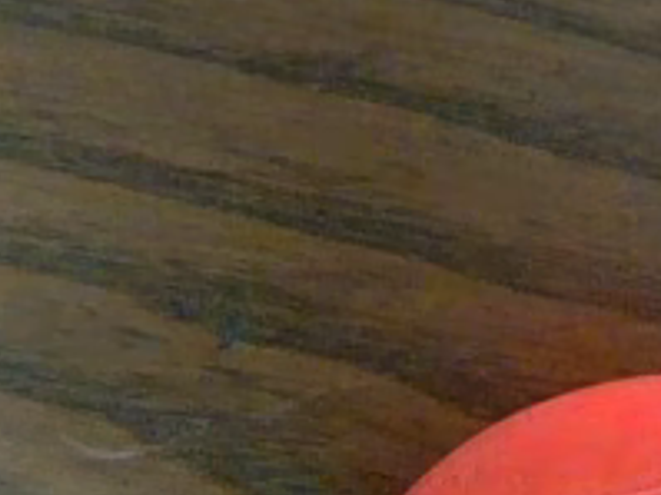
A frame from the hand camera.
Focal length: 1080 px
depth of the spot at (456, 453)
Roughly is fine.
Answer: 10 cm
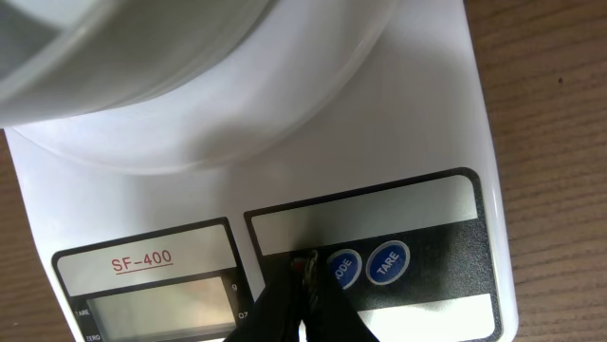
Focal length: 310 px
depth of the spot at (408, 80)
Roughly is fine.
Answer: 8 cm
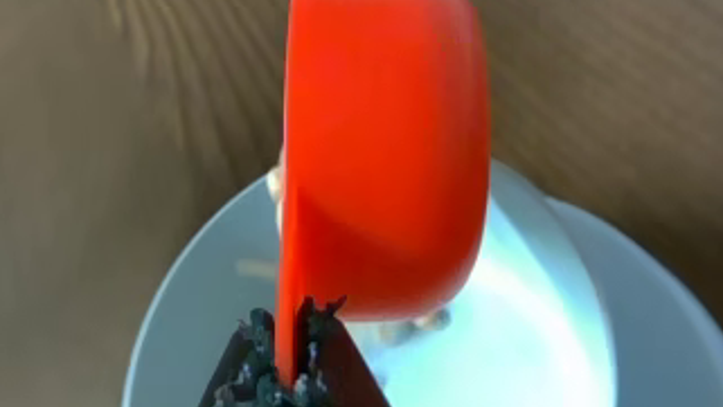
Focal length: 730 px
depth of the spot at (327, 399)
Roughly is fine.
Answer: 8 cm
